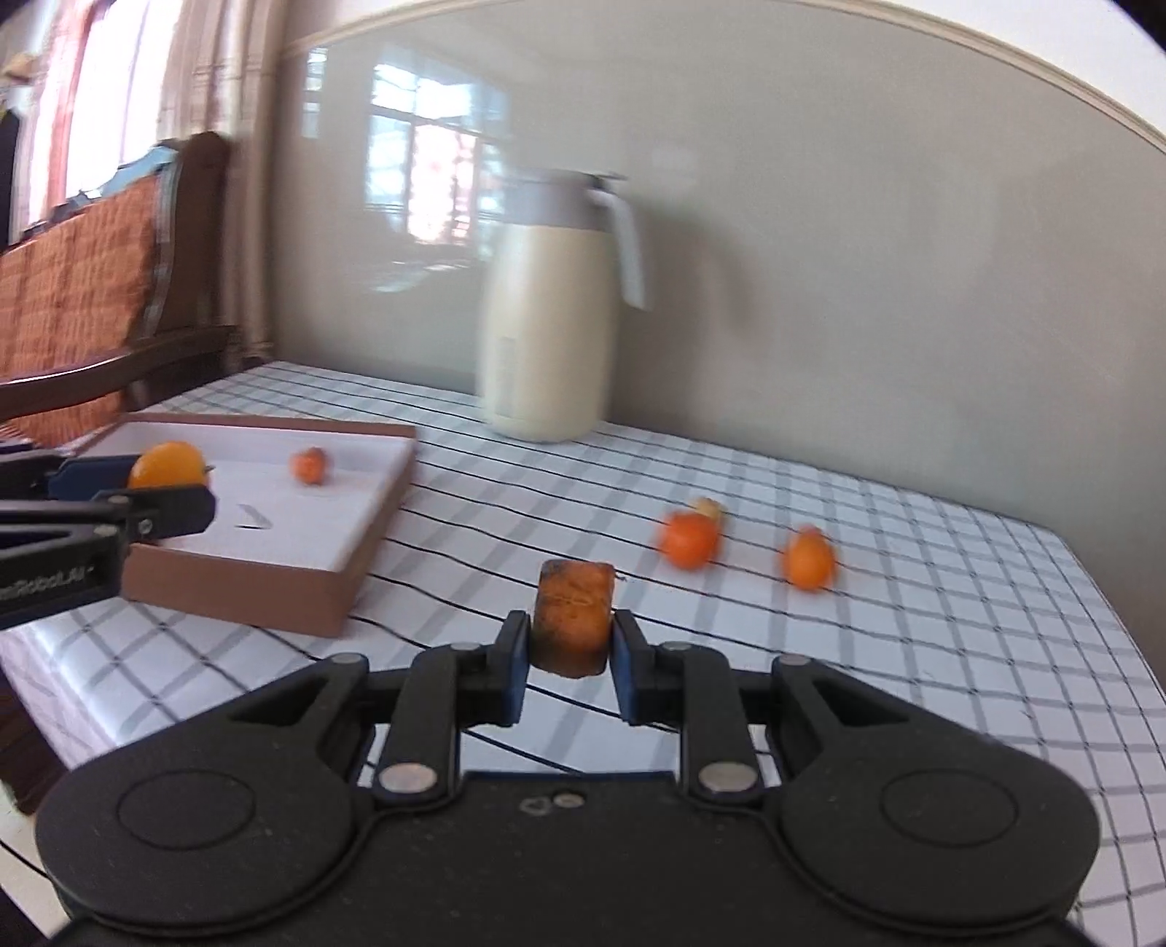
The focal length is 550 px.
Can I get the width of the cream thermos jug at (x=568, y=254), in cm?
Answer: 13.3cm.
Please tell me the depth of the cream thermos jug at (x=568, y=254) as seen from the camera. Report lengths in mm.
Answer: 467mm.
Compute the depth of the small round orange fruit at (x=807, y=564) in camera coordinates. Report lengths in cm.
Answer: 34.0cm.
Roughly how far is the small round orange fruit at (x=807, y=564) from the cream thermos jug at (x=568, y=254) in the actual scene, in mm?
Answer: 337mm.
